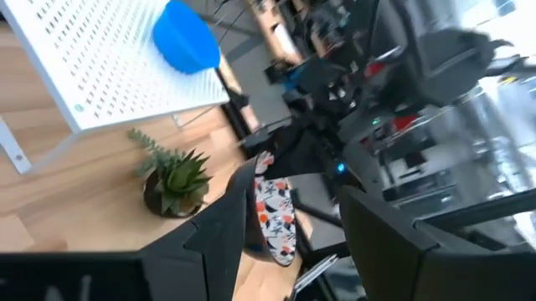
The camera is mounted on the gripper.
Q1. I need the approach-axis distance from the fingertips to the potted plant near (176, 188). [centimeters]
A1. 26.9 centimeters

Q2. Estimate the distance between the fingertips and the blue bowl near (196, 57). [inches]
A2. 14.6 inches

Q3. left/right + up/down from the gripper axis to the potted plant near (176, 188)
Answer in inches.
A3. Left: 6.0 inches / down: 5.3 inches

